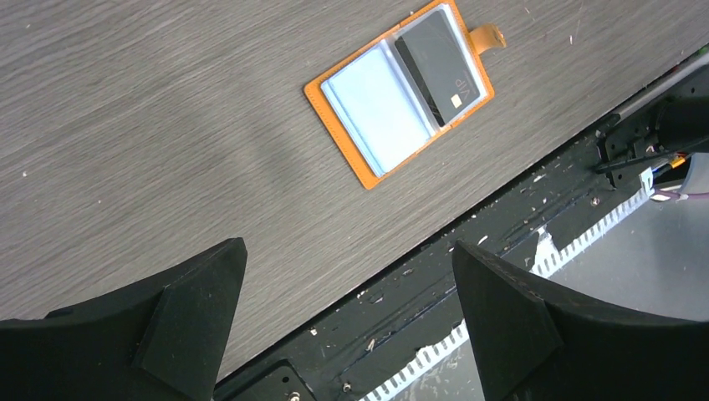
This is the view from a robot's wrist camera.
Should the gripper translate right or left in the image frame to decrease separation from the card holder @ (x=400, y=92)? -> Right.
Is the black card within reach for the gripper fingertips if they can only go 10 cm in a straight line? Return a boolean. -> False
